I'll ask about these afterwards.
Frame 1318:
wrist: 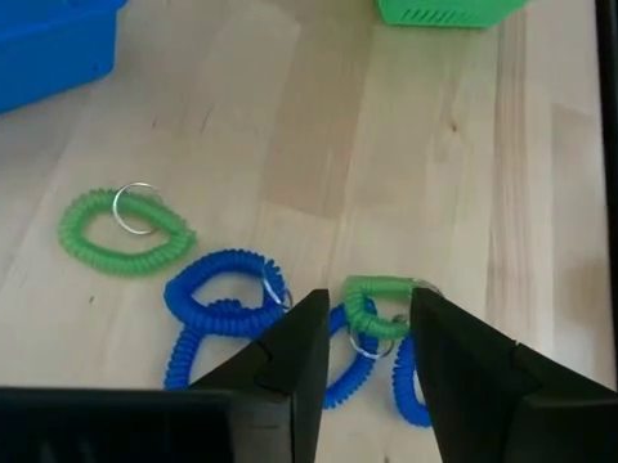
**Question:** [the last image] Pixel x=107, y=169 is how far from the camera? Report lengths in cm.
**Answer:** 21.5 centimeters

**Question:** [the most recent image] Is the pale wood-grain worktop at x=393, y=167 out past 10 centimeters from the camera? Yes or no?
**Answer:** yes

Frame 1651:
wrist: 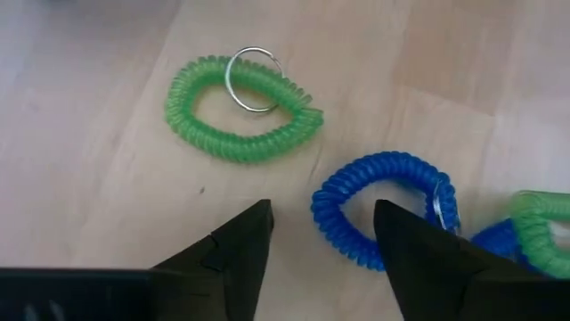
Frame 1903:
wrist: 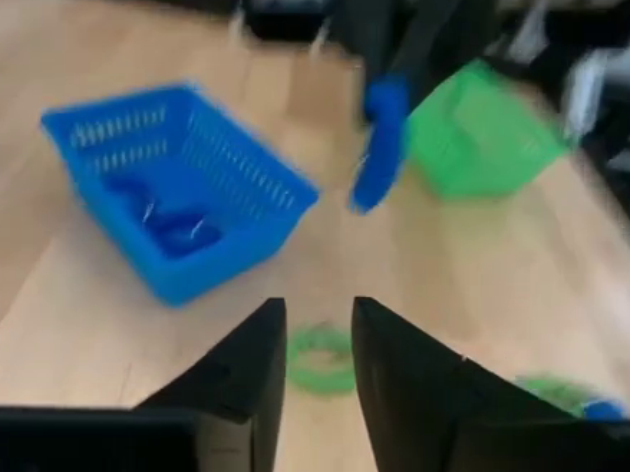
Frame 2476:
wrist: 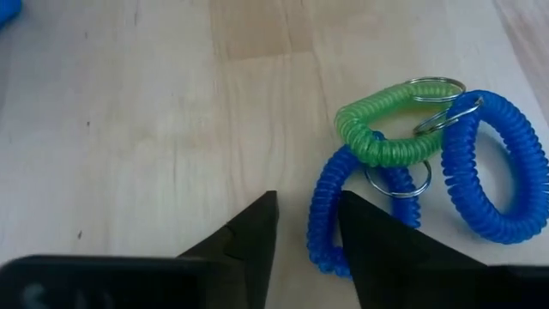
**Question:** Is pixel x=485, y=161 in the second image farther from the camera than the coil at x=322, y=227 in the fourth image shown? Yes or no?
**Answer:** yes

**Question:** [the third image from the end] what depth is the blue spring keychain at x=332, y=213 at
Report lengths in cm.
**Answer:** 10.4 centimeters

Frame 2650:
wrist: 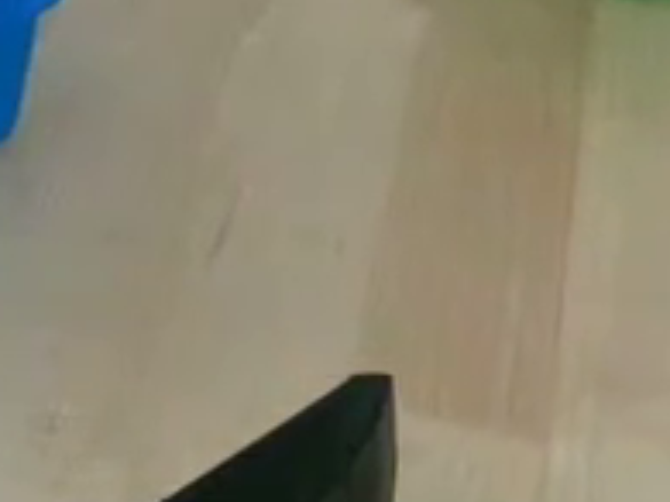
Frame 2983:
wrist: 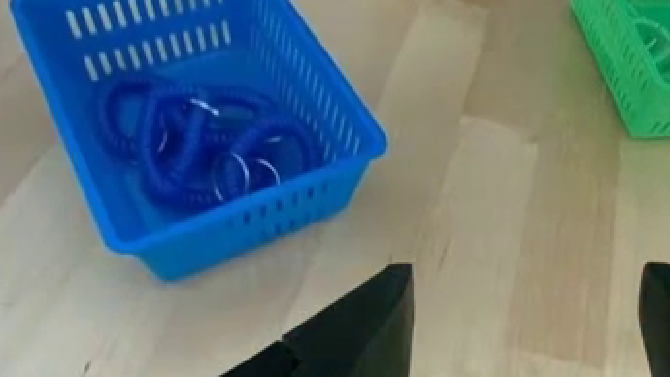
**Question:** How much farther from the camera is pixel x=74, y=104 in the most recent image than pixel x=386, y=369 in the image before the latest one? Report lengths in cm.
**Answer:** 5.8 centimeters

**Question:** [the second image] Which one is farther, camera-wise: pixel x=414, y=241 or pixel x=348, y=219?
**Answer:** pixel x=348, y=219

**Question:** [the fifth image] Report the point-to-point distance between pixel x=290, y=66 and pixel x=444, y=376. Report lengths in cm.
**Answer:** 9.8 centimeters

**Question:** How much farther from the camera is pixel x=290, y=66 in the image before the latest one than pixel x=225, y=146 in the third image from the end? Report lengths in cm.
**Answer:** 19.5 centimeters

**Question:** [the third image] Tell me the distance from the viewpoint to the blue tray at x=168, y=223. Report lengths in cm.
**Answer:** 31.6 centimeters

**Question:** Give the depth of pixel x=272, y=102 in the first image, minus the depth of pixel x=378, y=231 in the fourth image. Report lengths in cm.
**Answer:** 17.9 centimeters

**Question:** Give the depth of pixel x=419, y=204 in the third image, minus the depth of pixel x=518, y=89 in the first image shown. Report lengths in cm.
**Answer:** 11.5 centimeters

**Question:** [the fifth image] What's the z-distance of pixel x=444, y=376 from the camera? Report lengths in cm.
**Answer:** 26.2 centimeters

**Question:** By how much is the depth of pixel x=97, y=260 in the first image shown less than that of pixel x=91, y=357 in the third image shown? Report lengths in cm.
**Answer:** 4.8 centimeters

